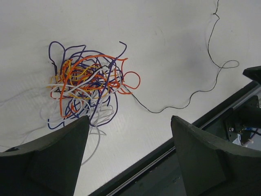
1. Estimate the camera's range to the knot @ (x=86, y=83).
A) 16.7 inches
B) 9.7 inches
B
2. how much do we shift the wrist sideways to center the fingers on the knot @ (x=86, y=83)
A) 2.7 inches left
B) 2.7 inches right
A
